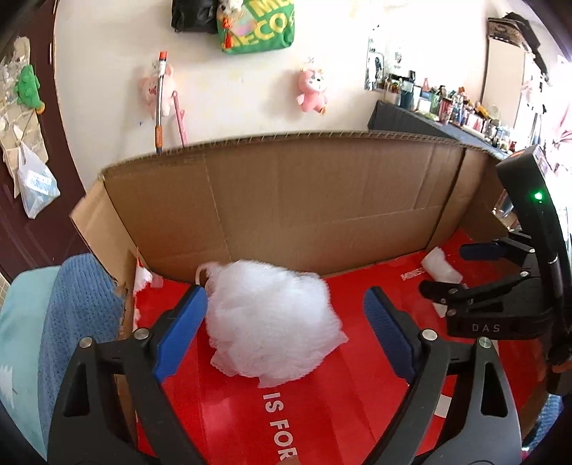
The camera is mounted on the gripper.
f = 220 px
the brown cardboard box at (304, 200)/the surface at (398, 127) farther from lens:
The surface at (398, 127)
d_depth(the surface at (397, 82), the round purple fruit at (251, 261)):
Not in view
the surface at (236, 317) camera range:
12 cm
